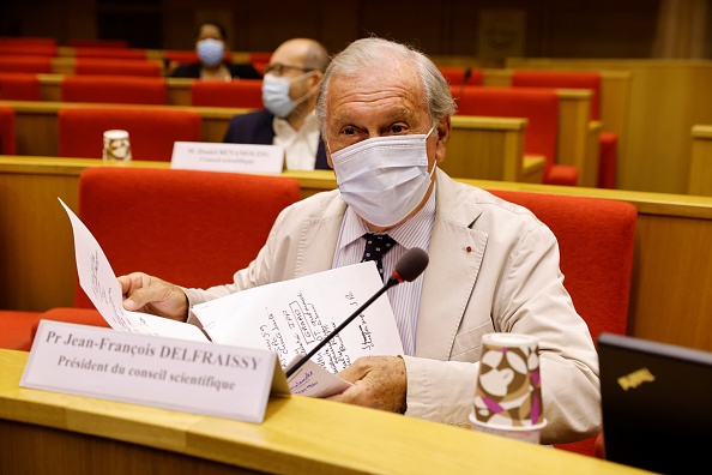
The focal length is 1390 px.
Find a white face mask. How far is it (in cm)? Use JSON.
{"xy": [384, 176], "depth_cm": 179.0}
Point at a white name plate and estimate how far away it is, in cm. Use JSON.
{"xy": [152, 371], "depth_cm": 128.7}
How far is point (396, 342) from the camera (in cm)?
175.2
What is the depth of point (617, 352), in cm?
117.7
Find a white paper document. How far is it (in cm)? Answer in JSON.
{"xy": [264, 317], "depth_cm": 171.3}
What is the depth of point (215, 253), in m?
2.24
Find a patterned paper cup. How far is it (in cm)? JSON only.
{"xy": [508, 385], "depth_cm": 124.7}
